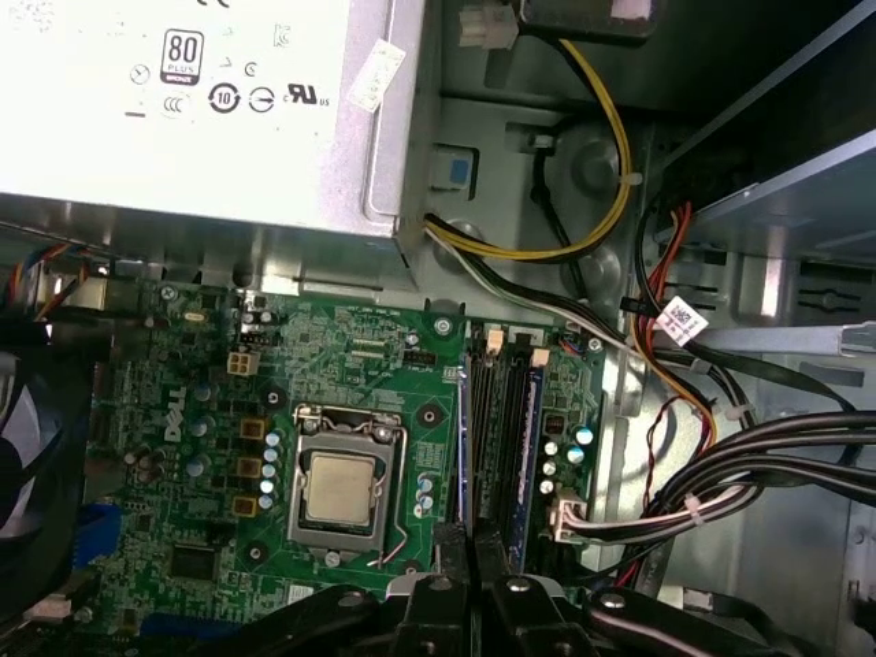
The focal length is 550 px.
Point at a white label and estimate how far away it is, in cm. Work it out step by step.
Location: (679, 320)
Endpoints: (666, 306), (694, 334)
Size in pixels = sqrt((694 - 666)^2 + (334 - 306)^2) = 40 px
Physical size: about 1.3 cm
Depth = focal length * physical size / size in pixels = 550 * 1.3 / 40 = 17.9 cm
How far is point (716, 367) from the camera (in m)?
0.226
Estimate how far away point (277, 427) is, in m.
0.257
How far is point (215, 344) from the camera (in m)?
0.258
